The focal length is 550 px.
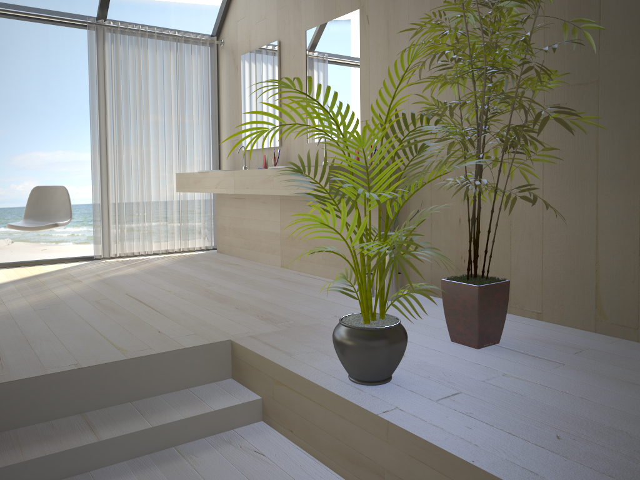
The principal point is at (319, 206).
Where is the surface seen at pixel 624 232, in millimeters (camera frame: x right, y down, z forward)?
(1293, 111, 2352)

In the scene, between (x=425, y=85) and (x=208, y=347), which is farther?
(x=425, y=85)

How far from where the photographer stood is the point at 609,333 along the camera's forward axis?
2.42 m

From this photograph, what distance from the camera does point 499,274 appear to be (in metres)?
2.88

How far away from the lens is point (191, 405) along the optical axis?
2127 millimetres

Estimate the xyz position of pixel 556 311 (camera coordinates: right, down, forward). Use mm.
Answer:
(1121, 496, 2621)

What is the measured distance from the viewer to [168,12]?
14813 mm

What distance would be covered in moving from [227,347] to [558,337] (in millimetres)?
1433

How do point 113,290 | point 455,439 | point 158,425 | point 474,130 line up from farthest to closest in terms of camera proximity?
point 113,290 > point 474,130 > point 158,425 > point 455,439

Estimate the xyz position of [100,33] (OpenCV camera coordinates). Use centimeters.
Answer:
(-190, -150, 480)

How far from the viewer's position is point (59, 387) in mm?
2018

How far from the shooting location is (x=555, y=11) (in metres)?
2.57

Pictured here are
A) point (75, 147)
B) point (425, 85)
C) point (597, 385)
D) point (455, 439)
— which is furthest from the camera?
point (75, 147)

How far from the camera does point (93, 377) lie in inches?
82.1

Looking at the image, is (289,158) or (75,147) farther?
(75,147)

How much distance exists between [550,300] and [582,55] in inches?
44.8

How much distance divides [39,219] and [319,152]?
228 centimetres

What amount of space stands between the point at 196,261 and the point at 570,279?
3175 millimetres

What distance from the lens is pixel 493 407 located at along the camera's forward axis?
1668 millimetres

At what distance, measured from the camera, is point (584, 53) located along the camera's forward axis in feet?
8.09

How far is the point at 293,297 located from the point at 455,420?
70.7 inches

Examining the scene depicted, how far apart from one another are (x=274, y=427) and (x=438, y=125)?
1.89 meters
